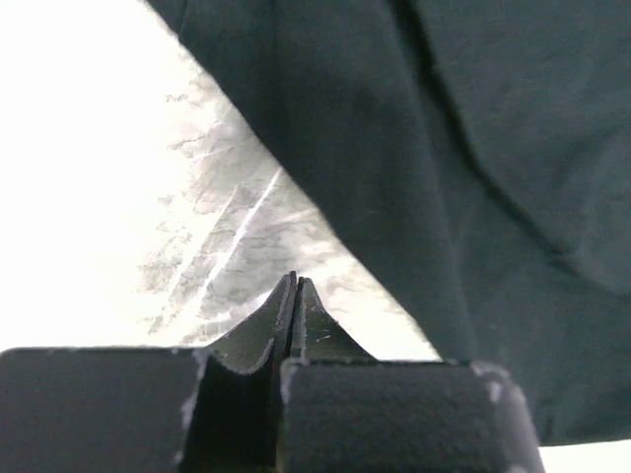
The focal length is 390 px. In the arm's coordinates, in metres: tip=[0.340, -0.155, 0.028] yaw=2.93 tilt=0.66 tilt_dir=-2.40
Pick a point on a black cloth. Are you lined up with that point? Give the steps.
Black cloth: at (455, 133)
Spot straight below the gripper: (284, 268)
Gap right in the image: about 0.067 m
Gap up in the image: about 0.054 m
Image right, in the arm's axes = (cos(yaw), sin(yaw)) = (cos(2.93), sin(2.93)) = (-0.978, 0.210)
Image up, in the arm's axes = (-sin(yaw), cos(yaw)) = (-0.210, -0.978)
Move = gap right * image right + gap up * image up = 0.067 * (-0.978, 0.210) + 0.054 * (-0.210, -0.978) = (-0.077, -0.039) m
Target = tip + move = (0.340, -0.155) + (-0.077, -0.039) = (0.263, -0.194) m
Distance to move = sqrt((-0.077)^2 + (-0.039)^2) = 0.086 m
Lined up (within 0.02 m)? 0.086 >= 0.02, so no
